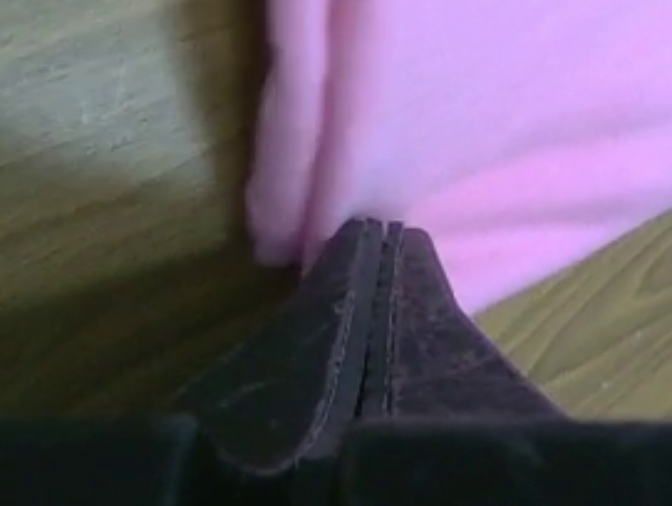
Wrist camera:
lens-to-point (613, 229) distance - 19.3 cm
depth reading for point (638, 95) - 18.2 cm
depth reading for point (80, 274) - 12.5 cm
point (286, 276) camera distance - 14.9 cm
